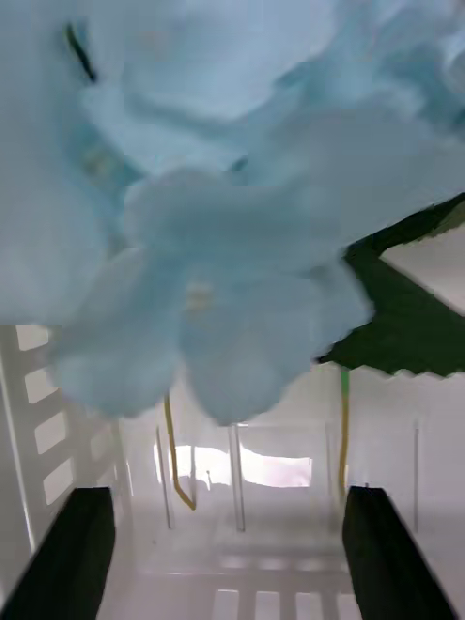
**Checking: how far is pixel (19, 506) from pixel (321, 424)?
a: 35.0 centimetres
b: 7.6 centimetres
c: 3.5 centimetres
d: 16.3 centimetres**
d

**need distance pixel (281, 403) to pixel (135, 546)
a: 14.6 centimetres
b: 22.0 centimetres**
a

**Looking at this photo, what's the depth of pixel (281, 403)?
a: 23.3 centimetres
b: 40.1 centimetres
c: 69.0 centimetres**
a

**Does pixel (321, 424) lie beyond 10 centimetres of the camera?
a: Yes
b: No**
a

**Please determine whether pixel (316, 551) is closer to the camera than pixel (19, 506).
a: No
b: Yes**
a

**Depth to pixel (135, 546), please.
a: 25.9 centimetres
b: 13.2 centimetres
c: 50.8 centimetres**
a

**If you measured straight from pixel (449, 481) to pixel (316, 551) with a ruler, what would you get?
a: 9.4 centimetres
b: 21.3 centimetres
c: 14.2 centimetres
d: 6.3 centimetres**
a

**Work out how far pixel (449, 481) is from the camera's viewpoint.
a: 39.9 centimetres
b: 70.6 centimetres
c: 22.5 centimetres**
c

